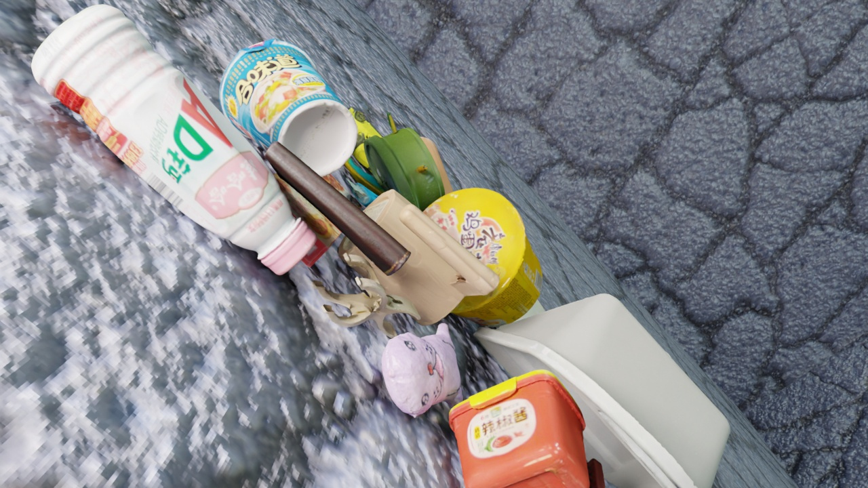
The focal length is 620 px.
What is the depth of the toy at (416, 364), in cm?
48.2
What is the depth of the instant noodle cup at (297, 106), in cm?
54.3
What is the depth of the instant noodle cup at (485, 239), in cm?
67.8
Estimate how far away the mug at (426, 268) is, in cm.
55.7
